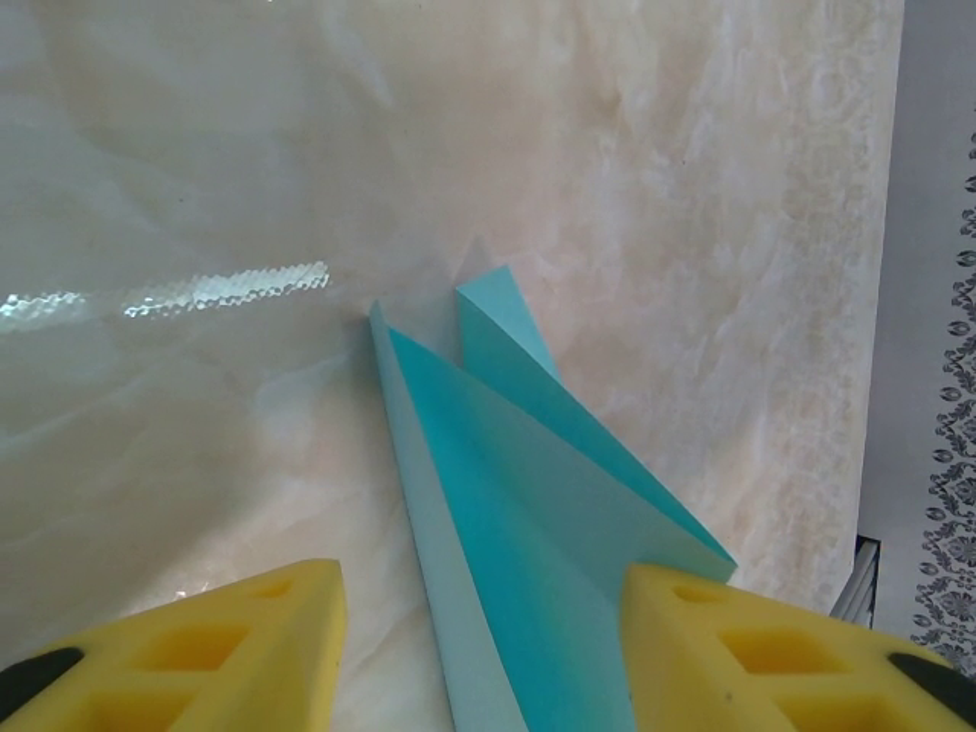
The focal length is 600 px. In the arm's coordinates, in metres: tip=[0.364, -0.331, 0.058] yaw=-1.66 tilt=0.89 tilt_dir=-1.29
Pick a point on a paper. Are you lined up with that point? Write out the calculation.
Paper: pixel (534, 510)
Going straight down, the gripper lands at: (330, 519)
Error right in the picture: about 0.011 m
Error up in the picture: about 0.010 m
Picture right, in the arm's axes = (cos(yaw), sin(yaw)) = (cos(-1.66), sin(-1.66)) = (-0.089, -0.996)
Picture up, in the arm's axes = (-sin(yaw), cos(yaw)) = (0.996, -0.089)
Move = error right * picture right + error up * picture up = 0.011 * (-0.089, -0.996) + 0.010 * (0.996, -0.089) = (0.009, -0.012) m
Target = tip + move = (0.364, -0.331) + (0.009, -0.012) = (0.373, -0.343) m
Distance to move = sqrt(0.009^2 + (-0.012)^2) = 0.015 m
Lined up (within 0.02 m)? 0.015 < 0.02, so yes
